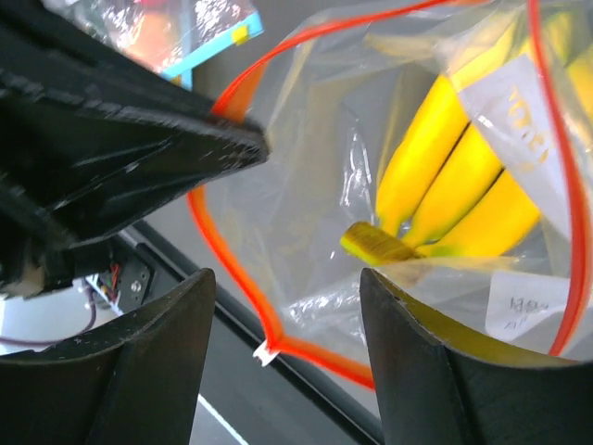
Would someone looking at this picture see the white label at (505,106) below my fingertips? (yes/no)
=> no
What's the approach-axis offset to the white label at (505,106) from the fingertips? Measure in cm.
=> 9.5
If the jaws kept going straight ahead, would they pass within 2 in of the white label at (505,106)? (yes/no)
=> no
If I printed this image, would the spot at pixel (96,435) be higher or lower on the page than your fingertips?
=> lower
